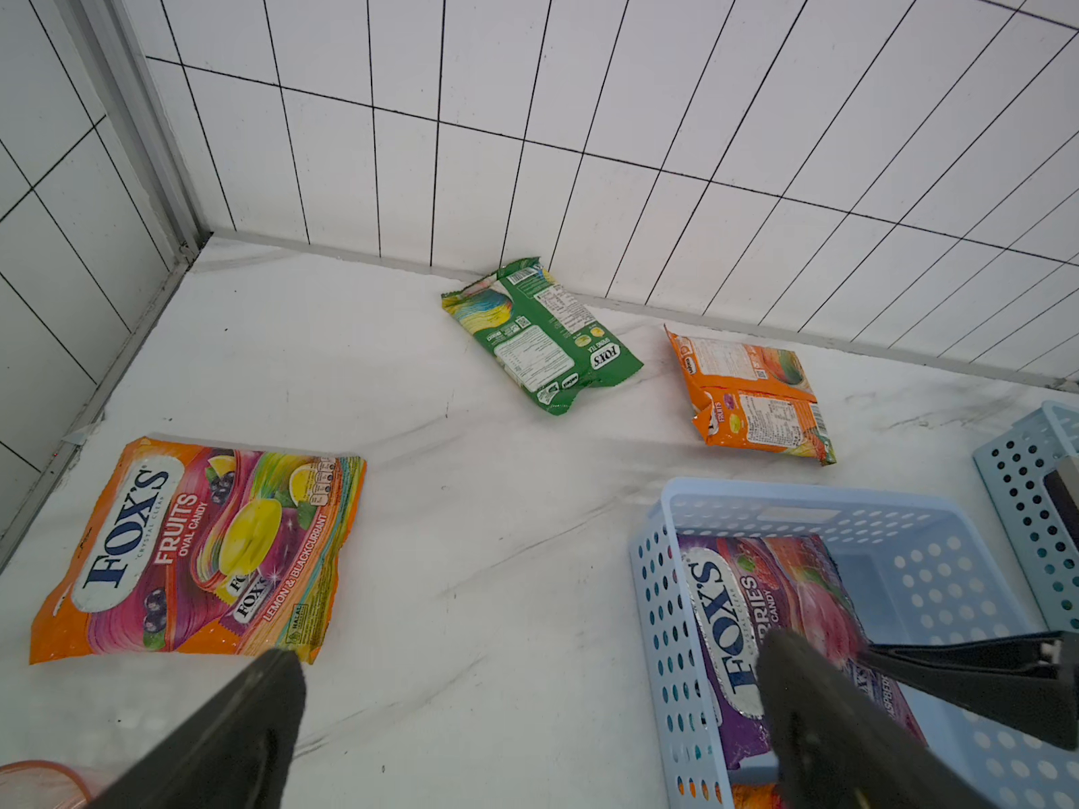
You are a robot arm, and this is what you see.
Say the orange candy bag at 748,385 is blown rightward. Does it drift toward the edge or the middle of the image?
the edge
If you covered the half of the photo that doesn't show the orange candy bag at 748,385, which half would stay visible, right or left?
right
